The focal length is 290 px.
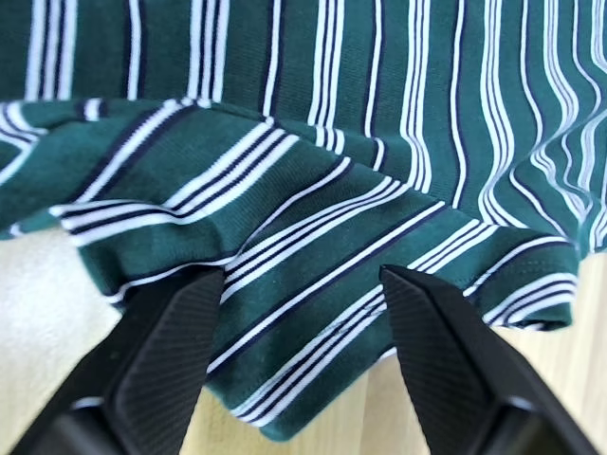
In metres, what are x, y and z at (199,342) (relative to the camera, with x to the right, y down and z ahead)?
(-0.028, 0.026, 0.078)

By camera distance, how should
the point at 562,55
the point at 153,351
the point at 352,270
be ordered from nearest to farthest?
the point at 153,351, the point at 352,270, the point at 562,55

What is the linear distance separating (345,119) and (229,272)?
2.94 inches

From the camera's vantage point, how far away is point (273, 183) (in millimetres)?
95

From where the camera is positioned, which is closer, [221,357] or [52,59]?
[52,59]

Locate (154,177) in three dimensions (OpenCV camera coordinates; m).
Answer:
(-0.042, -0.019, 0.081)

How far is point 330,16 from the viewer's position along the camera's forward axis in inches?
4.09

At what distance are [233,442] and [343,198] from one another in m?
0.097

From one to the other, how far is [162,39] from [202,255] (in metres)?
0.062

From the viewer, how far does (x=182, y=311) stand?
7.0 cm

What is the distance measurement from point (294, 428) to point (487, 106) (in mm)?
172

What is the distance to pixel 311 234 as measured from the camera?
0.109 metres

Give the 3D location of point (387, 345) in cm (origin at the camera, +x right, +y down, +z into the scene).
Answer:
(3.4, 4.1, 11.6)

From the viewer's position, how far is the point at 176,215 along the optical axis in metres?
0.086

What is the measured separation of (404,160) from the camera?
12.5 cm

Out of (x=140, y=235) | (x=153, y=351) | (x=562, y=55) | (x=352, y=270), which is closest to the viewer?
(x=153, y=351)

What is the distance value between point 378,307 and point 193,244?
2.96 inches

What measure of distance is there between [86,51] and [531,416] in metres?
0.127

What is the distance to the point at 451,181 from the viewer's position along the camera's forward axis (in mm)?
138

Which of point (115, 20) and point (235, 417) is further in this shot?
point (235, 417)

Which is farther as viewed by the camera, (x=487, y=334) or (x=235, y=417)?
(x=235, y=417)

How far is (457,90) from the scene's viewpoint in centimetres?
13.7

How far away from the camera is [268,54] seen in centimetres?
9.7
